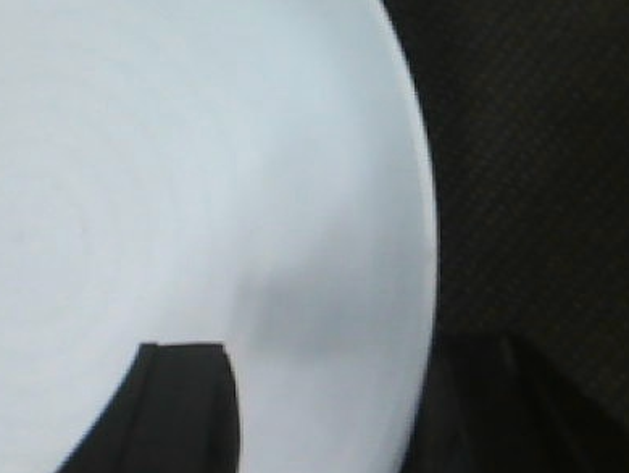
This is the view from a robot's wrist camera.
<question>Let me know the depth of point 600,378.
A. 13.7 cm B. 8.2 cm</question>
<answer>A</answer>
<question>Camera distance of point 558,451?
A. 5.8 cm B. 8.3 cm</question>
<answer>B</answer>
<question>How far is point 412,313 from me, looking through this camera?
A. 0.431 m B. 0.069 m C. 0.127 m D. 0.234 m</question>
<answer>C</answer>
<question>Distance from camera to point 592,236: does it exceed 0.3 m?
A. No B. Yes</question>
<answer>A</answer>
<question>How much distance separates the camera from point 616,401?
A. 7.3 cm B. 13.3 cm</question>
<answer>B</answer>
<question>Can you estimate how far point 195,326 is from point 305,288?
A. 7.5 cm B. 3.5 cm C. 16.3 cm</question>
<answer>B</answer>
